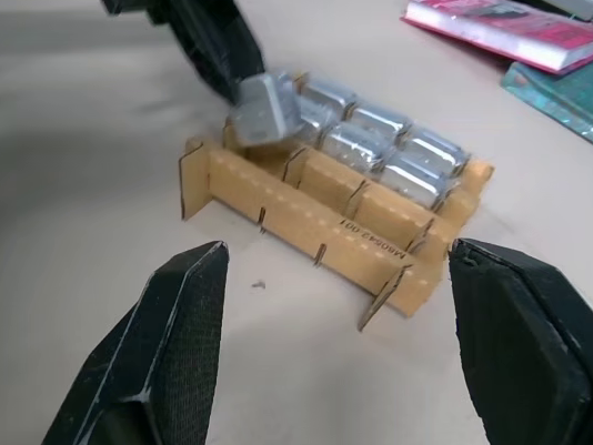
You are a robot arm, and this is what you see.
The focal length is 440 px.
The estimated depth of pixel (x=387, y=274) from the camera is 255 mm.
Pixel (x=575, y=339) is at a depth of 61 mm.
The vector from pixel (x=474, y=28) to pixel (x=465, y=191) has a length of 318 mm.
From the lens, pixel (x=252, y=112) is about 262 mm away.
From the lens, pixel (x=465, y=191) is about 306 mm away.
